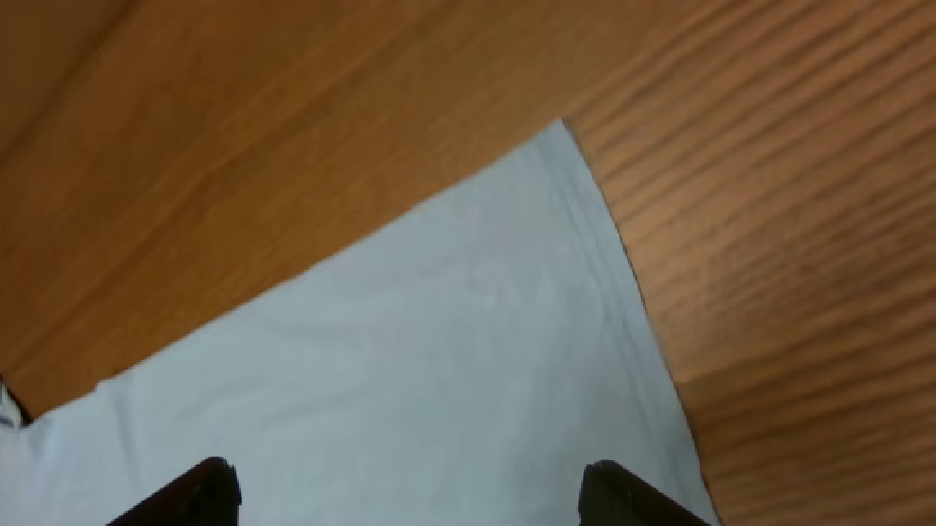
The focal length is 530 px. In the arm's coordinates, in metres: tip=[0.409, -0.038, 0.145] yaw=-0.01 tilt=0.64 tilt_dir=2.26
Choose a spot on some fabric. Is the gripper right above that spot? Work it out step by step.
Fabric: pixel (409, 394)
Going straight down, the gripper lands at: (557, 387)
Offset right in the picture ≈ -0.071 m
Offset up in the picture ≈ -0.008 m
Picture right, in the arm's axes = (cos(yaw), sin(yaw)) = (cos(-0.01), sin(-0.01)) = (1.000, -0.010)
Picture up, in the arm's axes = (-sin(yaw), cos(yaw)) = (0.010, 1.000)
Move = offset right × picture right + offset up × picture up = -0.071 × (1.000, -0.010) + (-0.008) × (0.010, 1.000) = (-0.071, -0.007) m
Target = tip + move = (0.409, -0.038) + (-0.071, -0.007) = (0.338, -0.045) m
Length of the move = √((-0.071)² + (-0.007)²) = 0.071 m
Lined up (within 0.02 m)? 0.071 ≥ 0.02, so no
